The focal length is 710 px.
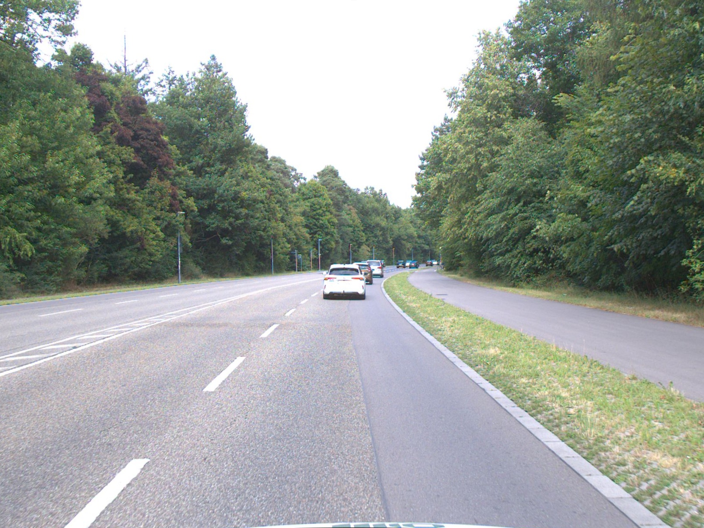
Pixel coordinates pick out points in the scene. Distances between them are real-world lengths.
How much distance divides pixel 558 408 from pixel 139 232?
4289 centimetres

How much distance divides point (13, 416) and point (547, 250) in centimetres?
3488

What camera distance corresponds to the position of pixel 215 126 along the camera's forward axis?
6905 cm

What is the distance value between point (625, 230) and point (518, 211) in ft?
55.7

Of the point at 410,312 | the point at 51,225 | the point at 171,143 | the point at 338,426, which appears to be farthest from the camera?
the point at 171,143

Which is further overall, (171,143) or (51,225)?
(171,143)

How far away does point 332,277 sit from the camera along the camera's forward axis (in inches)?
1116

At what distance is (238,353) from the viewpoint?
1179cm

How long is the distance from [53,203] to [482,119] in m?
26.5

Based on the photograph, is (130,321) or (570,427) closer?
(570,427)

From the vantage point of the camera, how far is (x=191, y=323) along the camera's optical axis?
17.6 meters

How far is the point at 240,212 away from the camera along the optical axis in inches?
2667

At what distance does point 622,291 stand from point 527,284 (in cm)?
1077

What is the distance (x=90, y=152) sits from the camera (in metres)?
37.2

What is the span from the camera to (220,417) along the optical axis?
6.92 meters

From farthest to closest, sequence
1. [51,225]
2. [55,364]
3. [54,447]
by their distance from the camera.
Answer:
1. [51,225]
2. [55,364]
3. [54,447]

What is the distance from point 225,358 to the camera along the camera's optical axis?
36.2 ft

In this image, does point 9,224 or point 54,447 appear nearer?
point 54,447

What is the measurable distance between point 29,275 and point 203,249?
34.7m

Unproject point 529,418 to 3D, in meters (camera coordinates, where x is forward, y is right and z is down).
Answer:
(7.14, 1.78, 1.47)

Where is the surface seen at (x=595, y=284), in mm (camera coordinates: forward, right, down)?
(27594, 9434, 739)

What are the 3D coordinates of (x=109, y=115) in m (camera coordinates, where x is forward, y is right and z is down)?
(49.58, -16.96, -9.86)

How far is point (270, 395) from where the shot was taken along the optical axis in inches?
318
